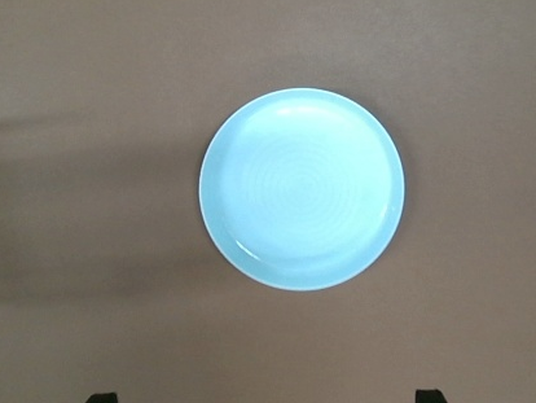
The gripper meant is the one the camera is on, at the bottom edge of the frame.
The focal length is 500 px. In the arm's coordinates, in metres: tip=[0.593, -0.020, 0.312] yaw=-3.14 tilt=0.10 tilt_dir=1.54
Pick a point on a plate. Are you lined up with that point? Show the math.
Plate: at (302, 189)
Spot straight below the gripper: (287, 208)
Offset right in the image ~ 0.014 m
Offset up in the image ~ 0.018 m
Image right, in the arm's axes = (cos(yaw), sin(yaw)) = (cos(-3.14), sin(-3.14)) = (-1.000, -0.002)
Image up, in the arm's axes = (-sin(yaw), cos(yaw)) = (0.002, -1.000)
Move = offset right * image right + offset up * image up = 0.014 * (-1.000, -0.002) + 0.018 * (0.002, -1.000) = (-0.014, -0.018) m
Target = tip + move = (0.593, -0.020) + (-0.014, -0.018) = (0.579, -0.038) m
Distance to move = sqrt((-0.014)**2 + (-0.018)**2) = 0.023 m
Lined up (within 0.02 m)? 0.023 >= 0.02, so no
